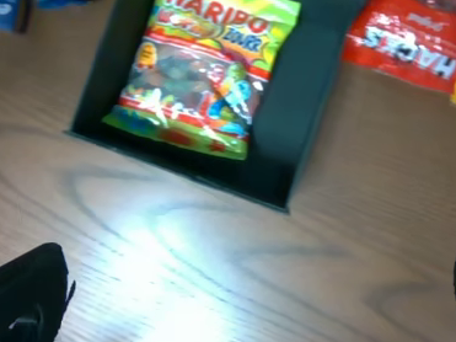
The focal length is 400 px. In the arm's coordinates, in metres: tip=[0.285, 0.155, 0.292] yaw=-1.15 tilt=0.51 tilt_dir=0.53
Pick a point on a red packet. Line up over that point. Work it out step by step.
Red packet: at (409, 28)
Where the gripper would land: (273, 186)
Gap right in the picture ≈ 0.125 m
Gap up in the picture ≈ 0.148 m
Picture right, in the arm's axes = (cos(yaw), sin(yaw)) = (cos(-1.15), sin(-1.15)) = (0.408, -0.913)
Picture up, in the arm's axes = (-sin(yaw), cos(yaw)) = (0.913, 0.408)
Move = gap right · picture right + gap up · picture up = 0.125 · (0.408, -0.913) + 0.148 · (0.913, 0.408) = (0.186, -0.054) m
Goal = tip + move = (0.285, 0.155) + (0.186, -0.054) = (0.471, 0.101) m
Length of the move = √(0.186² + (-0.054)²) = 0.194 m
Lined up to begin with (within 0.02 m)? 0.194 ≥ 0.02, so no
